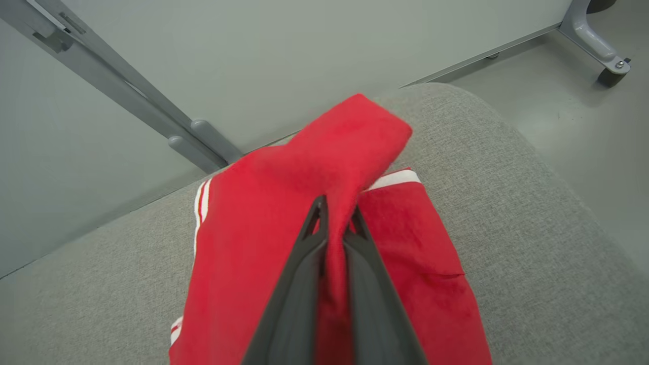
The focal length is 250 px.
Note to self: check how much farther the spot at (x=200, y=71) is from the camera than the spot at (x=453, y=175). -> 26.1 cm
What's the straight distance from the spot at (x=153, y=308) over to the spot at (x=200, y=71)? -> 41.4 cm
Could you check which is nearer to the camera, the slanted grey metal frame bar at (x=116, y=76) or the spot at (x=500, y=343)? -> the spot at (x=500, y=343)
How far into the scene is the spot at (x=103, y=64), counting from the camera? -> 39.0 cm
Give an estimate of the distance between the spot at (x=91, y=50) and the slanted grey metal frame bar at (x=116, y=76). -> 5.1 cm
